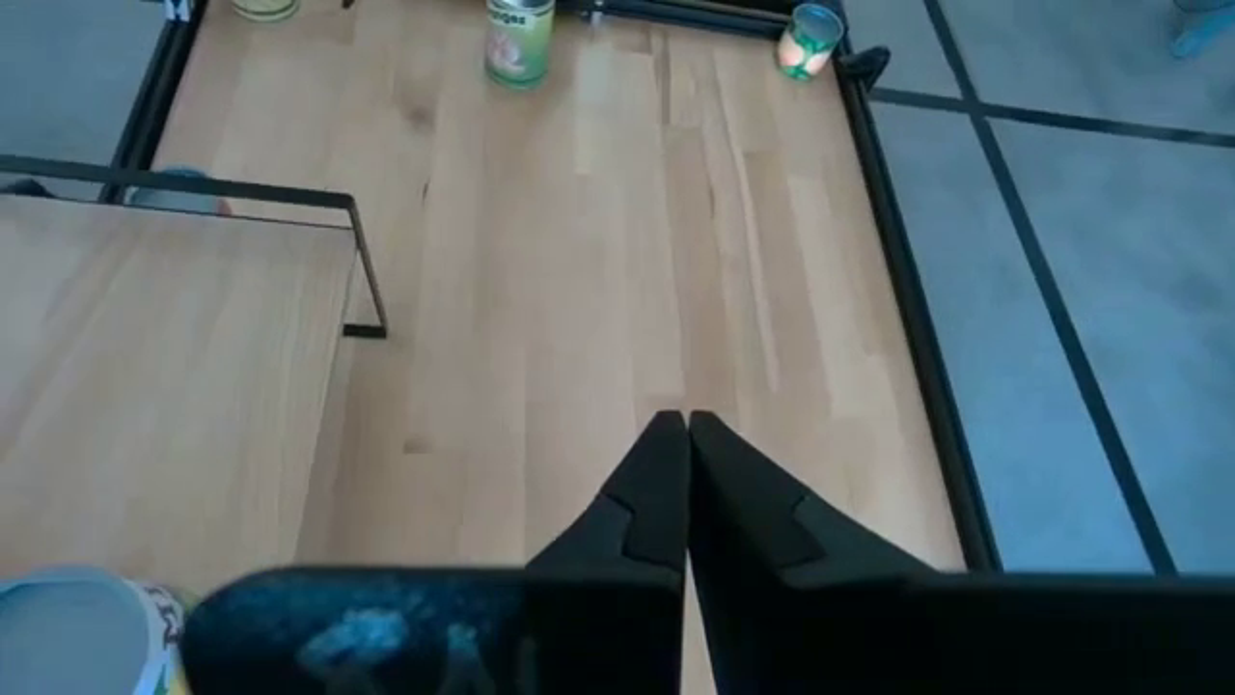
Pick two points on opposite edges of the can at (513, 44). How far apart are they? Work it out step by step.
Actual size ~ 6.3 cm
Edges: (487, 44), (548, 44)
Size in pixels = 548 - 487 = 61 px
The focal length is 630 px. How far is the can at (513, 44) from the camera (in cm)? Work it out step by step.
Distance from the camera = focal length * actual size / size in pixels = 630 * 6.3 / 61 = 65.1 cm
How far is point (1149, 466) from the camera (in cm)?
166.8
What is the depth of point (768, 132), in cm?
72.4
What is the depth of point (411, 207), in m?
0.581
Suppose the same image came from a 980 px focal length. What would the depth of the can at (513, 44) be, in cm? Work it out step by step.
Distance from the camera = focal length * actual size / size in pixels = 980 * 6.3 / 61 = 101.2 cm
